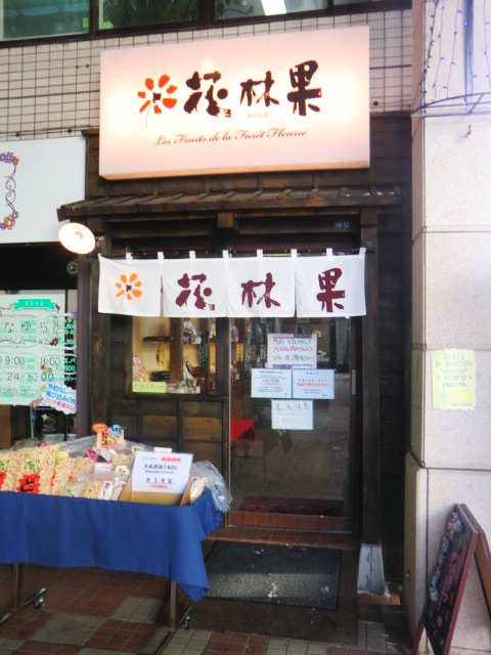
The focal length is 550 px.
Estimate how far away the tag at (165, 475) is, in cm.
277.0
